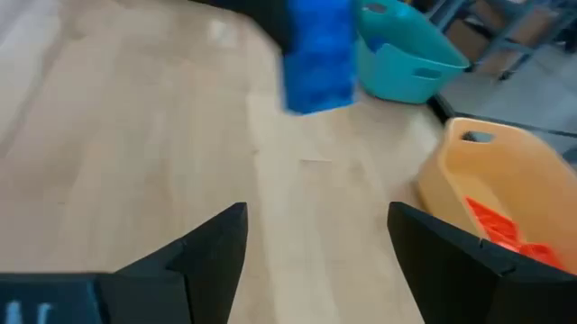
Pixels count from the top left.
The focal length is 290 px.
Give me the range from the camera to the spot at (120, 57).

0.306 m

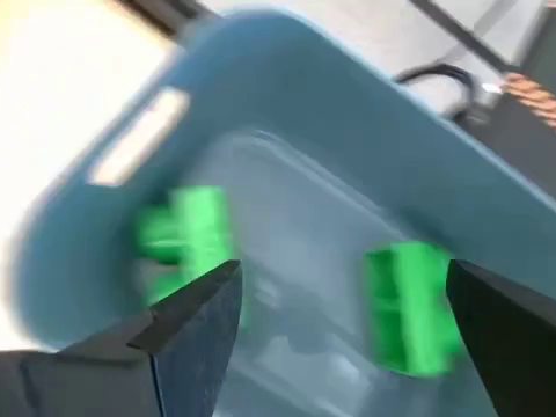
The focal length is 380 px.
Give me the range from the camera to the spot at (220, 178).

0.203 m

